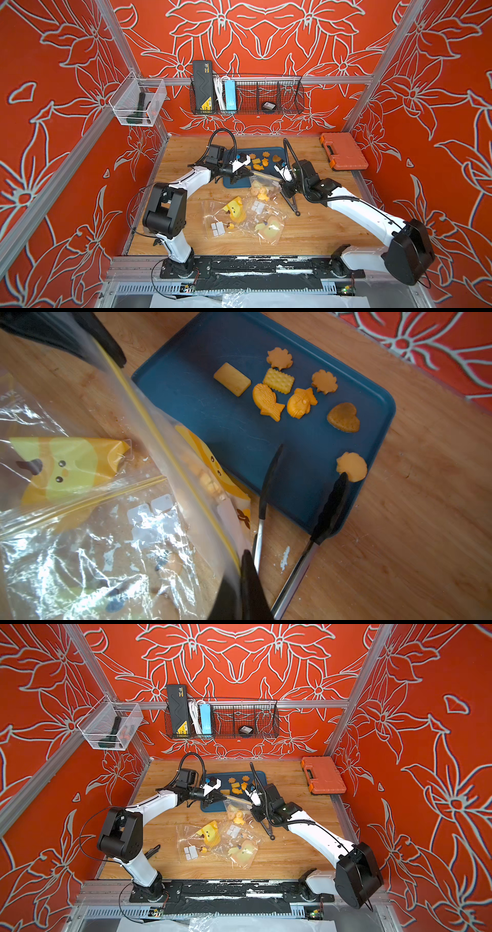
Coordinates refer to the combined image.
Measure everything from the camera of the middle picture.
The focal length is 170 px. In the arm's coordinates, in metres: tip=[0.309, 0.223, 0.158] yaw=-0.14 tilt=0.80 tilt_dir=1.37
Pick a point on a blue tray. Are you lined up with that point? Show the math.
Blue tray: pixel (213, 419)
Spot straight below the gripper: (235, 540)
Offset right in the picture ≈ -0.038 m
Offset up in the picture ≈ 0.167 m
Picture right, in the arm's axes = (cos(yaw), sin(yaw)) = (cos(-0.14), sin(-0.14)) = (0.990, -0.140)
Picture up, in the arm's axes = (-sin(yaw), cos(yaw)) = (0.140, 0.990)
Move = offset right · picture right + offset up · picture up = -0.038 · (0.990, -0.140) + 0.167 · (0.140, 0.990) = (-0.014, 0.171) m
Target = tip + move = (0.309, 0.223) + (-0.014, 0.171) = (0.295, 0.394) m
Length of the move = √((-0.014)² + 0.171²) = 0.172 m
Lined up (within 0.02 m)? 0.172 ≥ 0.02, so no
